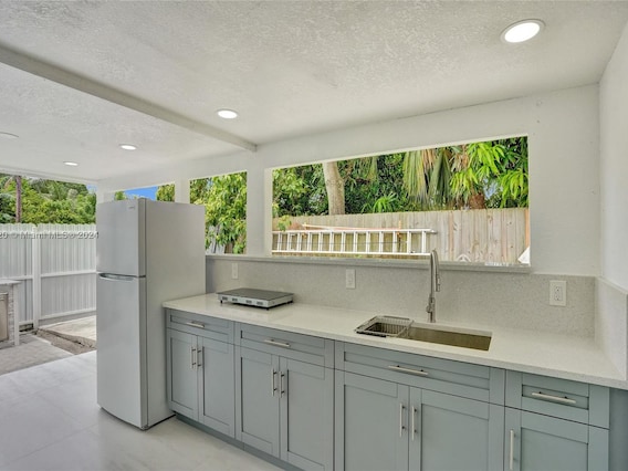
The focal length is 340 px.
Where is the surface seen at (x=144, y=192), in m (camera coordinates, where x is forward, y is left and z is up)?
(4.61, 2.32, 0.58)

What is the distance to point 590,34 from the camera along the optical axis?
4.62ft

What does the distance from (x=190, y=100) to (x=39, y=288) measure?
4795 mm

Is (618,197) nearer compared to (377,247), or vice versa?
(618,197)

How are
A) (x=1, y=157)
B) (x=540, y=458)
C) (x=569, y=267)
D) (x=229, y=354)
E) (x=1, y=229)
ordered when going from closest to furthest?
1. (x=540, y=458)
2. (x=569, y=267)
3. (x=229, y=354)
4. (x=1, y=157)
5. (x=1, y=229)

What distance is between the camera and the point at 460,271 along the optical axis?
2.13 m

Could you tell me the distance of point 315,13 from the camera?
1.30 m

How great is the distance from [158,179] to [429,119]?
10.3 feet

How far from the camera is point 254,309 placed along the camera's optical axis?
2515mm

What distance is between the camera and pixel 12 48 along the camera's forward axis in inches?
61.0

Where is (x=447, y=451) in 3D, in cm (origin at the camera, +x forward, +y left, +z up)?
(157, -61, -100)

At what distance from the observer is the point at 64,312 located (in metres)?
5.42

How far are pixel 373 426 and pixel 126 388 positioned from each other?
187cm

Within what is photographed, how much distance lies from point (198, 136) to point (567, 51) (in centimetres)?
237

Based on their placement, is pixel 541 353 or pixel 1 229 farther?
pixel 1 229

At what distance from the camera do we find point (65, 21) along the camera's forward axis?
4.40 feet

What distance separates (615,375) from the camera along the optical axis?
130 cm

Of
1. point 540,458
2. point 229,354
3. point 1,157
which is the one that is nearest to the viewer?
point 540,458

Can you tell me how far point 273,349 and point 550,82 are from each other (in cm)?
216

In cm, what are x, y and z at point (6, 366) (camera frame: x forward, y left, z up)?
(361, 331, -141)

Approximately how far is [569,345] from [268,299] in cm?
177

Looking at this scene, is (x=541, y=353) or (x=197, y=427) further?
(x=197, y=427)

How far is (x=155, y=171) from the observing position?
4063mm
